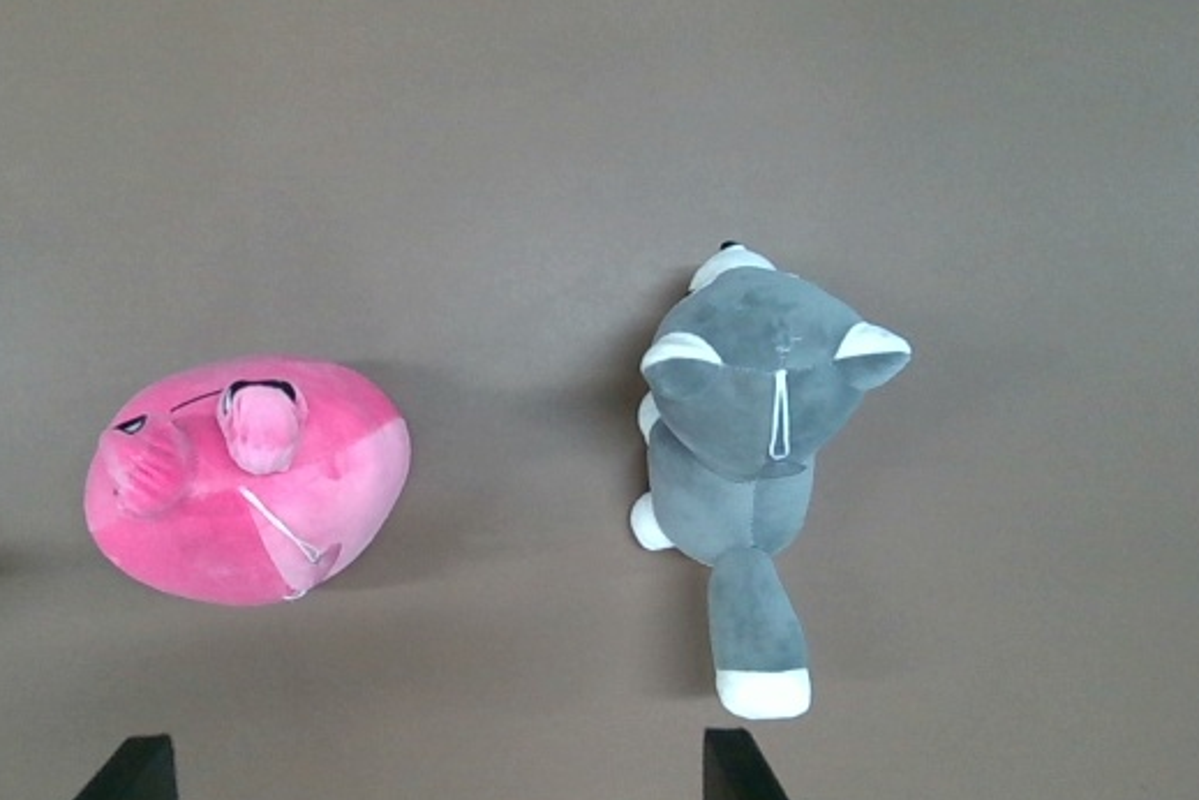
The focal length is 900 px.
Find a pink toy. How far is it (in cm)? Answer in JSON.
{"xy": [246, 477], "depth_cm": 45.4}
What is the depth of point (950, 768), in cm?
61.8
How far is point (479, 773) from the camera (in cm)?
61.9
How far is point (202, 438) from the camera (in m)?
0.452
